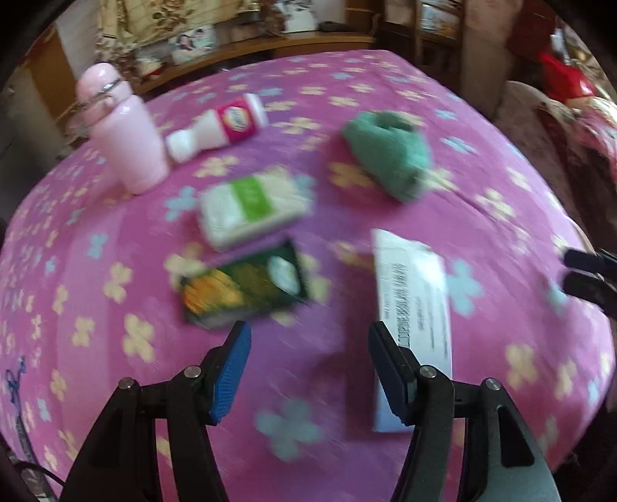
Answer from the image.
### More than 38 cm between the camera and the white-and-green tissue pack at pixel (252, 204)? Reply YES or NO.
NO

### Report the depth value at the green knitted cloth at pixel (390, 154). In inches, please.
About 6.2 in from the camera.

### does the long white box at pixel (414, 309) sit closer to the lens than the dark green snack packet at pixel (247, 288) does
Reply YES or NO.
YES

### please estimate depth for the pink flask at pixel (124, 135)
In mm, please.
Approximately 152 mm.

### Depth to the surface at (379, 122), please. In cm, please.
Somewhere near 18.2 cm.

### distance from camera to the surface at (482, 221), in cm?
The depth is 17.1 cm.

